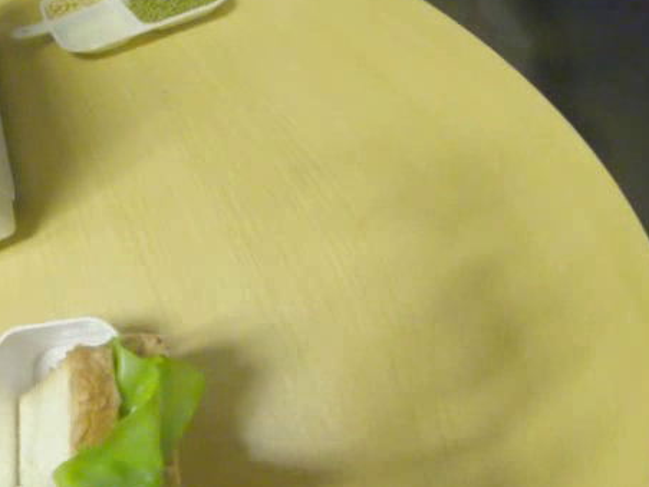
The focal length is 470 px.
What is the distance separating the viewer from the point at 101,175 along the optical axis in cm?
26.2

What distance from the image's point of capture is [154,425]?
0.105m

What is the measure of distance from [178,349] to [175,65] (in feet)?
0.763

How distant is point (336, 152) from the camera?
28.1 cm

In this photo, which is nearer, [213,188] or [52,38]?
[213,188]

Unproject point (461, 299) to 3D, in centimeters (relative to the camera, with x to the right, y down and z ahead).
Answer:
(8.0, 3.0, 25.0)

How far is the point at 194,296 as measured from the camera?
234 mm

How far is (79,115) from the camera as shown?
283 mm

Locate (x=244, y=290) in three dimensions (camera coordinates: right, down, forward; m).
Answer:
(-0.042, 0.028, 0.238)

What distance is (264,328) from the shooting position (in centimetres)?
23.0

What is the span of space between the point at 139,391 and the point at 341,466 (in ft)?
0.447

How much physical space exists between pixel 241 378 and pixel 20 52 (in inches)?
14.32

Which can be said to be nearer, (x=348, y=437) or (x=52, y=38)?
(x=348, y=437)

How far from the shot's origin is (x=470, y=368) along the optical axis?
23.4cm

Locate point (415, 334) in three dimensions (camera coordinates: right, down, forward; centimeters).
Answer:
(5.1, 4.9, 23.9)

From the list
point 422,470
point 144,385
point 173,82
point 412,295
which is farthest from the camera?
point 173,82

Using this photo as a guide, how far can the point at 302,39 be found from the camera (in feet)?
1.076

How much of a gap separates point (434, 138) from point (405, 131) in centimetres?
2.0

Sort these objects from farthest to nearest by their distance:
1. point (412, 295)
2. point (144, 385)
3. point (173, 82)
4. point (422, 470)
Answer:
point (173, 82), point (412, 295), point (422, 470), point (144, 385)

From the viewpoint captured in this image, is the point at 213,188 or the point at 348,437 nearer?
the point at 348,437

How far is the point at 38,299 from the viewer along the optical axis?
22.3 cm

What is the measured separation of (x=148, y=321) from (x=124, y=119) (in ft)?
0.526

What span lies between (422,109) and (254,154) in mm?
129
